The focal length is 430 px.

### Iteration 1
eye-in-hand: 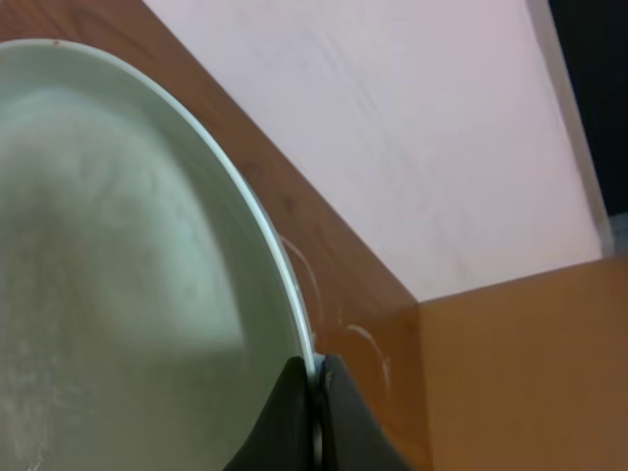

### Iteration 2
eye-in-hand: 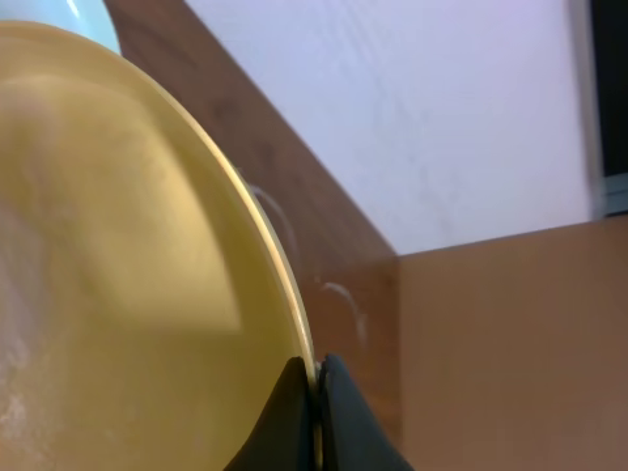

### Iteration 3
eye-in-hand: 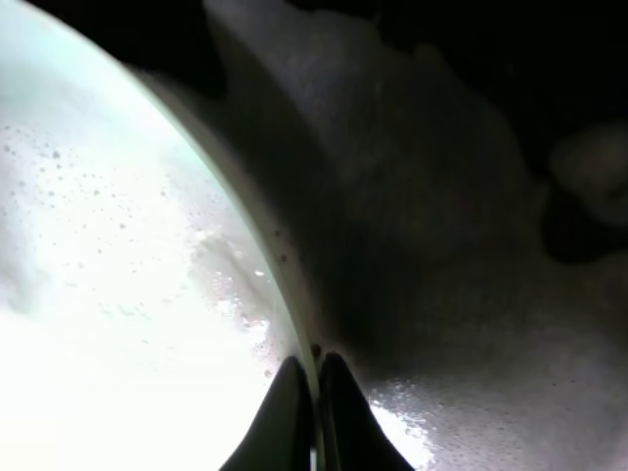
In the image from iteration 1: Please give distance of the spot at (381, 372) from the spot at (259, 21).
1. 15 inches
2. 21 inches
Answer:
2

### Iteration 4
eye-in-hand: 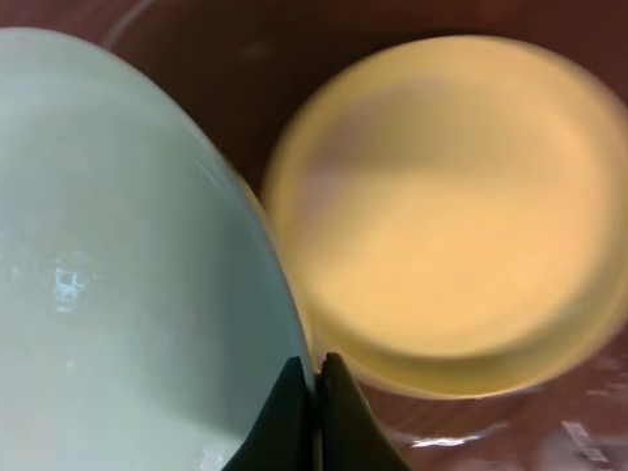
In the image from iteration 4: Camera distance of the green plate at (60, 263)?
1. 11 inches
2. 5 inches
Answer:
2
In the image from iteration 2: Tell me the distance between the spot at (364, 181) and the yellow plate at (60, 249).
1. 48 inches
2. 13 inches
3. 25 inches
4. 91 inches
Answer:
3
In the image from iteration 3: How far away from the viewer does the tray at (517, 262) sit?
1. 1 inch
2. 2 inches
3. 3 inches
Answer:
3
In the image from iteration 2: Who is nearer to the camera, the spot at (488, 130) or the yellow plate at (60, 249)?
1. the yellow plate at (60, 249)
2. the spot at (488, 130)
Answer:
1
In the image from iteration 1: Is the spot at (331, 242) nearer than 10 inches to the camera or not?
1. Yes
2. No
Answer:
2
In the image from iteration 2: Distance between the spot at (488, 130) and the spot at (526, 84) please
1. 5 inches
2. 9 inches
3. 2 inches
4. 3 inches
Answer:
4
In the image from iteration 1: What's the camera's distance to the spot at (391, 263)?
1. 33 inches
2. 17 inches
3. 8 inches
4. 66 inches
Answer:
1
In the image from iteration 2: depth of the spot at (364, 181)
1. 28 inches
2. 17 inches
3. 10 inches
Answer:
1
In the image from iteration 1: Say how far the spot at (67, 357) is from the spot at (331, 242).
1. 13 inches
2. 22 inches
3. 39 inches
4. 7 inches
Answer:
2
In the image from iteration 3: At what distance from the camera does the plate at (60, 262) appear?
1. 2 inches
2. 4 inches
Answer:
2
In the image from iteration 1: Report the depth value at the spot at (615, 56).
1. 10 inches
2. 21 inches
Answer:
2
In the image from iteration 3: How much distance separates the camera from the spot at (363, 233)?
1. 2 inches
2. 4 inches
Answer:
2
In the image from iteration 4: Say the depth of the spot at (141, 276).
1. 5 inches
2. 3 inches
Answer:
1
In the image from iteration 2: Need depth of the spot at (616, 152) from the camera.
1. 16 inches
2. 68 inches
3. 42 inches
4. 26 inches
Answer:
4
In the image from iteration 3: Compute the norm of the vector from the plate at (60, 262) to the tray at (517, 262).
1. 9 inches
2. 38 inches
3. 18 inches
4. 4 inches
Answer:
4
